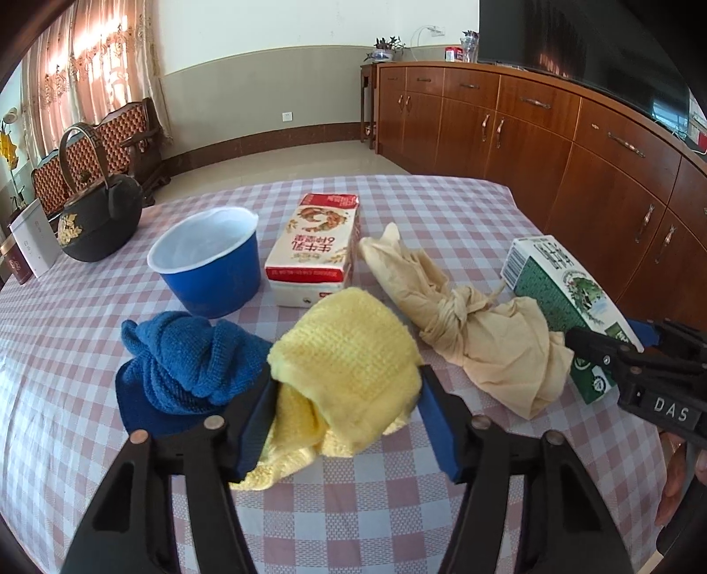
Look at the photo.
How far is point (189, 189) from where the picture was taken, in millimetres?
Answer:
1624 millimetres
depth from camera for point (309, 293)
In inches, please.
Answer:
6.7 inches
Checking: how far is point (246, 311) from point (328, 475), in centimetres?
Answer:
12.3 centimetres
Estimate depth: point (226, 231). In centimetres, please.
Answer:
19.4 centimetres
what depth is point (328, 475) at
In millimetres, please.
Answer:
109 millimetres
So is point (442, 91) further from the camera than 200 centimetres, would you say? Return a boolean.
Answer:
False
